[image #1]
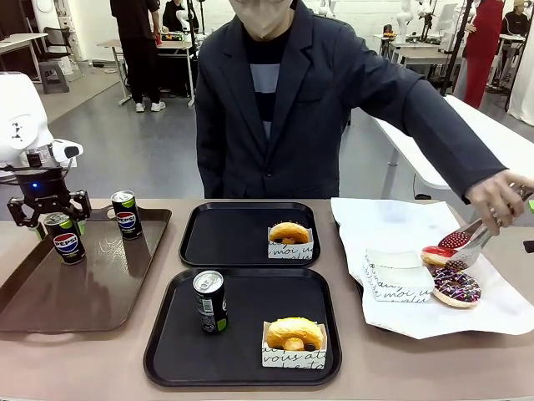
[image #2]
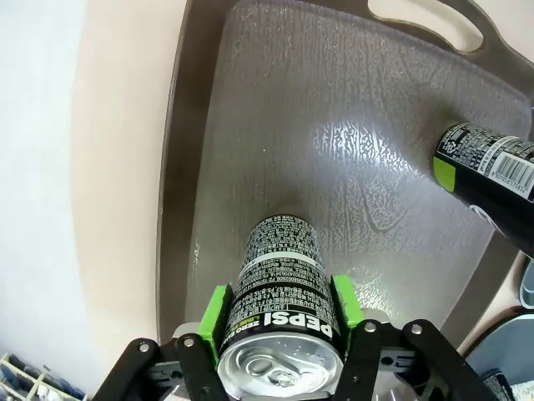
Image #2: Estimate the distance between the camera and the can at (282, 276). 13.3cm
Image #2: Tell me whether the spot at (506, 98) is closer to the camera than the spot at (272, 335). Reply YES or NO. NO
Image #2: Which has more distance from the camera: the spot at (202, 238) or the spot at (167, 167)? The spot at (202, 238)
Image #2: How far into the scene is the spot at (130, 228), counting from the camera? 22.5cm
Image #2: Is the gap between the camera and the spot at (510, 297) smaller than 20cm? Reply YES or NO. NO
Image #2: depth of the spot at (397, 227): 21.2cm
